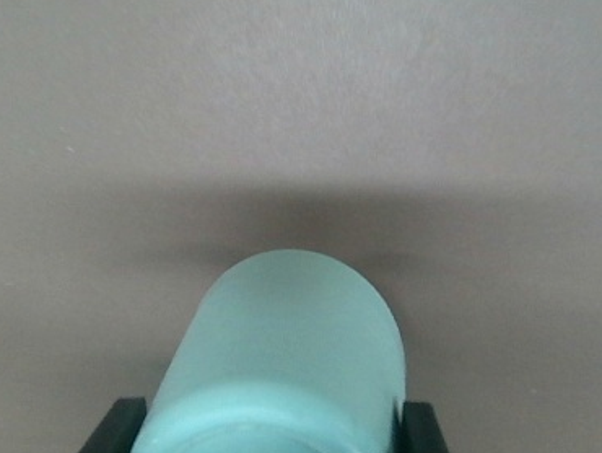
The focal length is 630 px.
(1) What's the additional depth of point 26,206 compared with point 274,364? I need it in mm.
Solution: 98
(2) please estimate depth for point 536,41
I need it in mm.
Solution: 209
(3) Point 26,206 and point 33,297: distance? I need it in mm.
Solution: 34
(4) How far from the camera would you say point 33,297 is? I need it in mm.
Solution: 239
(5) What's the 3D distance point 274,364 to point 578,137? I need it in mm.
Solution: 141
